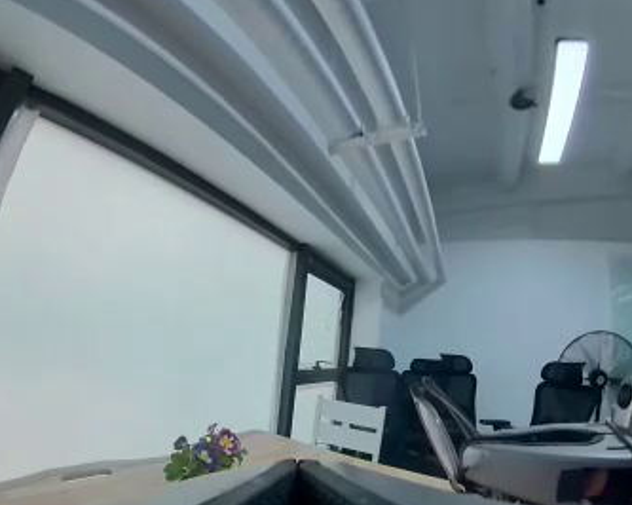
Kindly provide the distance between the spot at (147, 122) and the spot at (435, 253). Report lengths in meters.
2.30

What depth would a depth sensor at the camera report for the spot at (270, 274)? Report lengths in meters.
1.73

Depth to the spot at (109, 249), please. Report lengths in meters.
0.90

depth from camera for the spot at (426, 173)
Report lengths in meters.
3.58

what is distance between the spot at (426, 173) and the spot at (230, 209)
Report lengths in meters.
2.91

Using depth, how far is the spot at (109, 249) from the spot at (378, 331)? Report lengths in meters.
2.09

